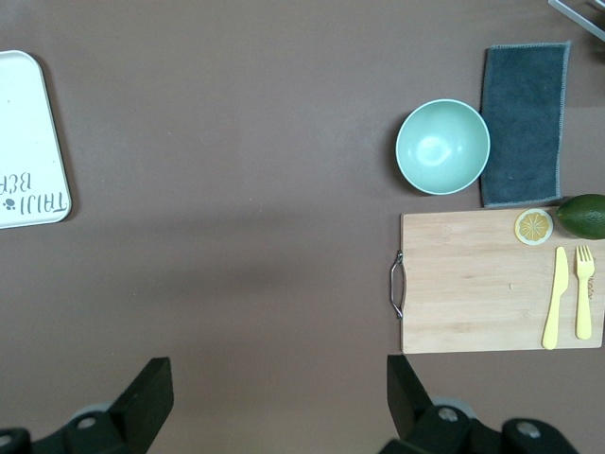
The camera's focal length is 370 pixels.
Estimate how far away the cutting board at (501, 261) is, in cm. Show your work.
Physical size ≈ 23.3 cm
Edge pixels: (500, 210), (505, 349)
Size in the image = √((505 − 500)² + (349 − 210)²) = 139 px
Depth = focal length × physical size ÷ size in the image = 370 × 23.3 ÷ 139 = 62.0 cm
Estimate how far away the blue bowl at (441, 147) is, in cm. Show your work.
Physical size ≈ 13.4 cm
Edge pixels: (443, 99), (443, 194)
Size in the image = 194 − 99 = 95 px
Depth = focal length × physical size ÷ size in the image = 370 × 13.4 ÷ 95 = 52.2 cm
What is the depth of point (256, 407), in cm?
64.3
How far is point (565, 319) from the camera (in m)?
0.594
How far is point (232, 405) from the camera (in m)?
0.644
